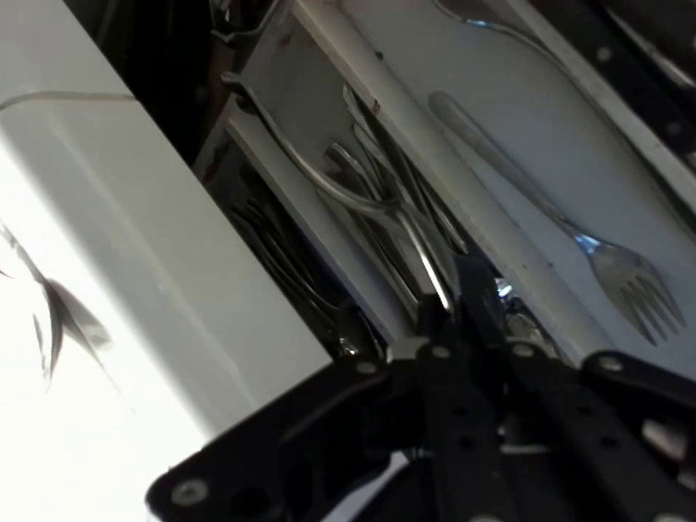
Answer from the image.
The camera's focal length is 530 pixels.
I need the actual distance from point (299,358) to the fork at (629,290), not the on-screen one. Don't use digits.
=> Seventeen centimetres
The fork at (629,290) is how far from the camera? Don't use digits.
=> Twenty-five centimetres
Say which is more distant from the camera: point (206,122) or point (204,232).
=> Point (206,122)
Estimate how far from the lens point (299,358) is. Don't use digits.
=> Nineteen centimetres
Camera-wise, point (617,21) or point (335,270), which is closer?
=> Point (617,21)
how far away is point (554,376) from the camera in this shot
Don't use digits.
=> Eleven centimetres
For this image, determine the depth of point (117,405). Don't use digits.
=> Nineteen centimetres
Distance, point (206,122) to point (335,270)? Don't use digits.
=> Thirteen centimetres
